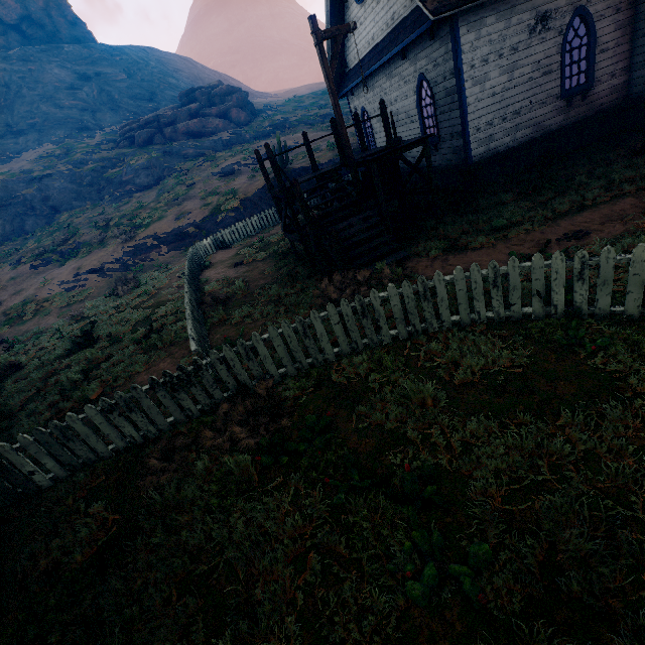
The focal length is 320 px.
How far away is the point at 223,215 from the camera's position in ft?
70.0

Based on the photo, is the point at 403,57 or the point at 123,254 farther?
the point at 123,254

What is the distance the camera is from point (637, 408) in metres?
3.16

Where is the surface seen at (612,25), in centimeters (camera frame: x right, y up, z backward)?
(892, 914, -993)

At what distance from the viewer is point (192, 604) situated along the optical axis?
3.02 metres

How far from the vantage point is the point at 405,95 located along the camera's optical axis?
12484 millimetres

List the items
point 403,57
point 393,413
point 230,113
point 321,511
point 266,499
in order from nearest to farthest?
point 321,511 < point 266,499 < point 393,413 < point 403,57 < point 230,113

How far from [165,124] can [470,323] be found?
46.8m

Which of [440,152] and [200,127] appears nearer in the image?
[440,152]

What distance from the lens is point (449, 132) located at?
10.9 metres

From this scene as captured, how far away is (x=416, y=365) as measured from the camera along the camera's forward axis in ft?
16.0

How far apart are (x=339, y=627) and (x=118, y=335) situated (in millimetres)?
11089

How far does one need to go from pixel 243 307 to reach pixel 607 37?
13.9m

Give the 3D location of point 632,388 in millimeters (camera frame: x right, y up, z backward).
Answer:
(3213, -684, -3344)

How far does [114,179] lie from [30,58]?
38851 mm

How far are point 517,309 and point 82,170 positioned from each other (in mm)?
47160

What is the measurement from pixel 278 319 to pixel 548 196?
7.81 metres

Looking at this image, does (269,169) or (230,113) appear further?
(230,113)

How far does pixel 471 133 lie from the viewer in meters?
10.3

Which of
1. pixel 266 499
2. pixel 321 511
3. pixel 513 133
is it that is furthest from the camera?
pixel 513 133

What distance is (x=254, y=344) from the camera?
5145mm

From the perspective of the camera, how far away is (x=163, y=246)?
2208cm

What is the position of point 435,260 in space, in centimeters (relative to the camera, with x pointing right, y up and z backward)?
(262, 143, -746)
